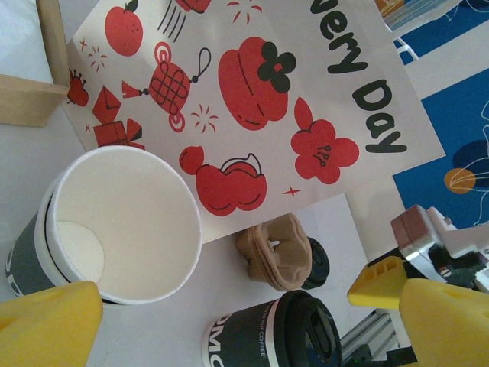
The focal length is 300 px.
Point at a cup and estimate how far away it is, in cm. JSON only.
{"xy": [123, 222], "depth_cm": 22.4}
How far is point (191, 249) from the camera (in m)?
0.187
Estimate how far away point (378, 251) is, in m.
0.797
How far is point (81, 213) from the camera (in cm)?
22.3
